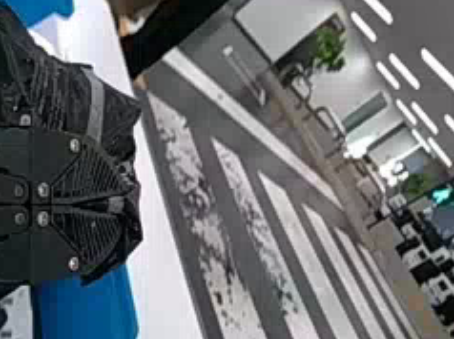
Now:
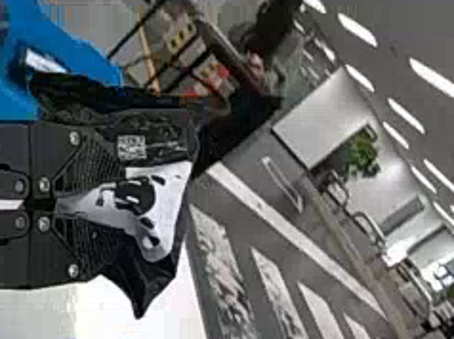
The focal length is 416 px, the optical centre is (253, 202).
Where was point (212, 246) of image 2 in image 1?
[172, 135]
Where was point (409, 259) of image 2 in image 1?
[368, 156]
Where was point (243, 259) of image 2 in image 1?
[204, 149]
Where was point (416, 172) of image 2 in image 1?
[381, 67]
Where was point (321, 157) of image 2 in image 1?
[286, 49]
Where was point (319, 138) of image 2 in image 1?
[284, 28]
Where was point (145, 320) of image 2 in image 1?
hidden
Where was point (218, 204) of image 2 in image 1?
[177, 94]
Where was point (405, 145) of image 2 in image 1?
[371, 37]
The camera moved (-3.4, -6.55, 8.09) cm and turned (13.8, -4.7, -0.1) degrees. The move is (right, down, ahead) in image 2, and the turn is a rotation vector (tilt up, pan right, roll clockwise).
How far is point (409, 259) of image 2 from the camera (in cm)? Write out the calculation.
In image 1: (368, 156)
Lens distortion: small
Corrected for the turn = (368, 156) rotated by (-13.8, 4.7, 0.1) degrees = (406, 257)
Parallax in x = 406 - 409 = -3 px, too small to triangulate
Estimated depth ≈ 640.0 cm
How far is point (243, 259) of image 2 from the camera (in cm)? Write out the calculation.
In image 1: (204, 149)
Lens distortion: small
Corrected for the turn = (204, 149) rotated by (-13.8, 4.7, 0.1) degrees = (239, 250)
Parallax in y = 250 - 259 = -9 px, too small to triangulate
Estimated depth ≈ 306.0 cm
